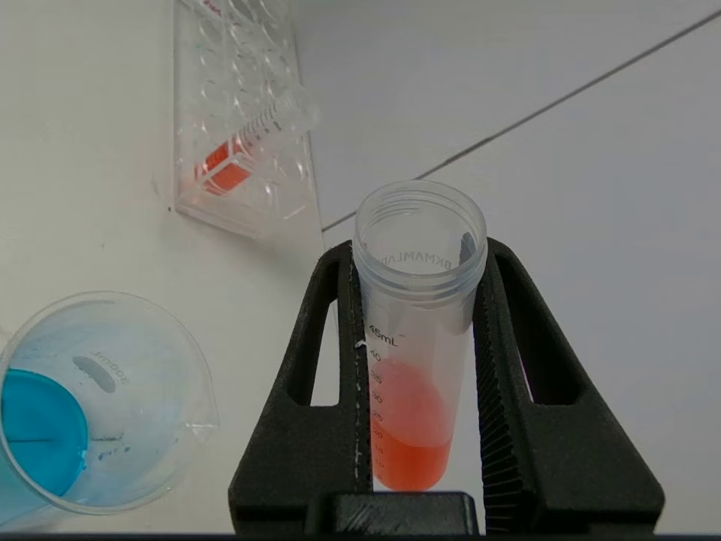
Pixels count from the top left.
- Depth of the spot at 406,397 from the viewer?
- ~13.2 centimeters.
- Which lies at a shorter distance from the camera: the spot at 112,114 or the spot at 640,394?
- The spot at 640,394.
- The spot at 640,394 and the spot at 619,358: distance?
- ~2.5 centimeters.
